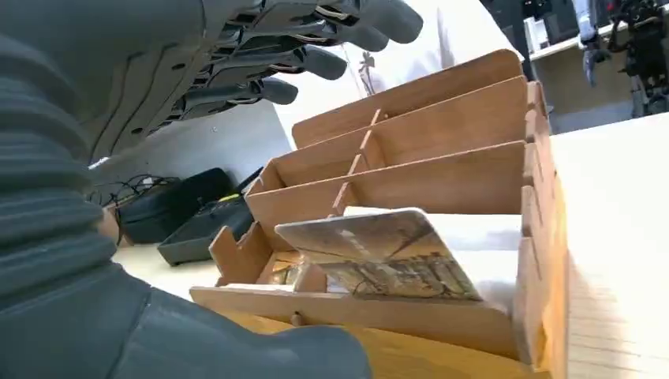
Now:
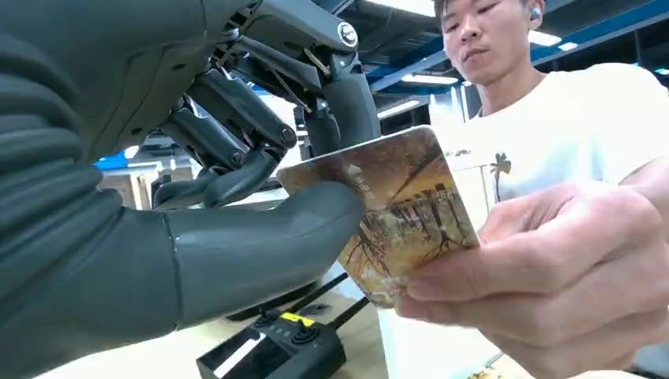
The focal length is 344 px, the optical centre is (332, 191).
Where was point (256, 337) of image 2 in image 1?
[205, 217]
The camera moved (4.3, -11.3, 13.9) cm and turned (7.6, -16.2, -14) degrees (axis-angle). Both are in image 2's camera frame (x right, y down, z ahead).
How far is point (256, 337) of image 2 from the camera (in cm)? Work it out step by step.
Same point in image 1: (205, 217)
Lens distortion: small
Without the rotation = (205, 217) rotated by (-7.6, 16.2, 14) degrees = (298, 242)
Parallax in y = 242 - 337 = -95 px
Pixels from centre = 242 - 191 = 51 px
Depth = (focal length × move down - pixels from centre × move ahead) / parallax = (344 × (-11.3) - 51 × 13.9) / (-95) = (-3887.2 - 708.9) / (-95) = -4596.1 / (-95) = 48.4 cm
